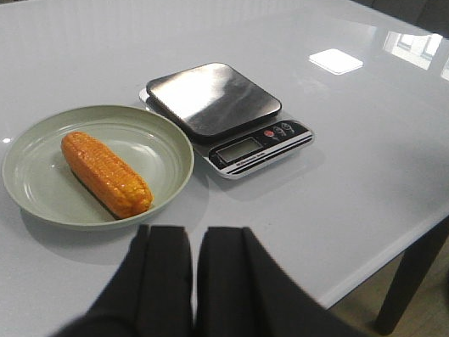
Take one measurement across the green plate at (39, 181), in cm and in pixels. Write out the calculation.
True span ≈ 19.0 cm
Opposite edges: (2, 167), (192, 167)
Apparent span = 192 − 2 = 190 px
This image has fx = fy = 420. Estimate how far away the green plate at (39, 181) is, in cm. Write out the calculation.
Depth = focal length × true span / apparent span = 420 × 19.0 / 190 = 42.0 cm
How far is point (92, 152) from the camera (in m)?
0.419
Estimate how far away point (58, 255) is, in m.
0.379
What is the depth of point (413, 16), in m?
1.061
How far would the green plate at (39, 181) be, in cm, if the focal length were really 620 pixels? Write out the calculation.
Depth = focal length × true span / apparent span = 620 × 19.0 / 190 = 62.0 cm
